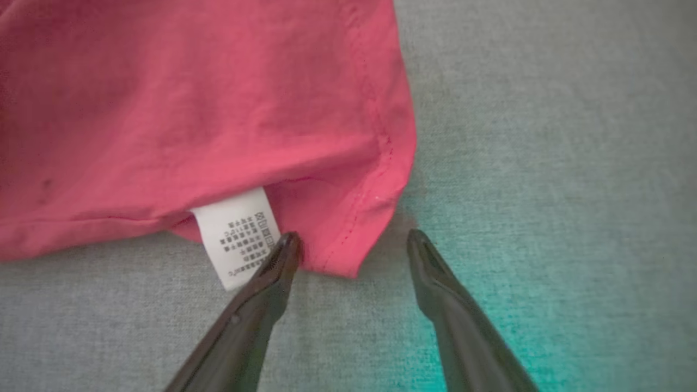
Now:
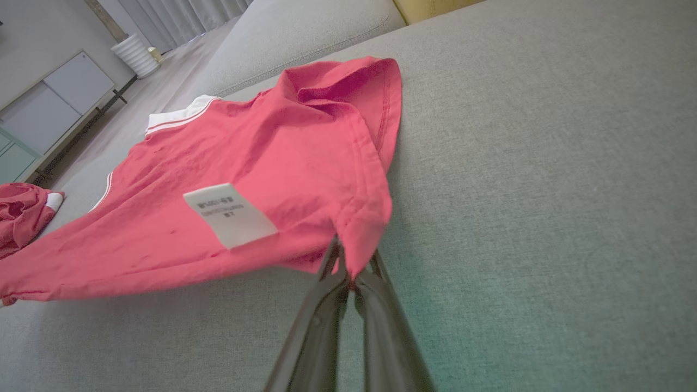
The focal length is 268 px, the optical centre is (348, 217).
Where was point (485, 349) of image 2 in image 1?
out of view
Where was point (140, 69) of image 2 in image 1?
out of view
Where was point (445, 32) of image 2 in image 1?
out of view
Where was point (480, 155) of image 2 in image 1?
[524, 199]
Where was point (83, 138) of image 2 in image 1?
out of view
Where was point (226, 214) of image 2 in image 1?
moved
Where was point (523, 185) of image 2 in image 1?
[598, 285]
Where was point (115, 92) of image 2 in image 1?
out of view
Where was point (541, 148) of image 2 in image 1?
[633, 206]
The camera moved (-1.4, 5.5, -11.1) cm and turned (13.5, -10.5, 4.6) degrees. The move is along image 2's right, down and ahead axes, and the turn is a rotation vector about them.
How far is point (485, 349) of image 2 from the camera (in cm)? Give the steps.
Match in image 1: out of view, so can't triangulate
Estimated depth ≈ 13.9 cm
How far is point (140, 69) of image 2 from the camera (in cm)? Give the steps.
Match in image 1: out of view, so can't triangulate
Estimated depth ≈ 285.2 cm
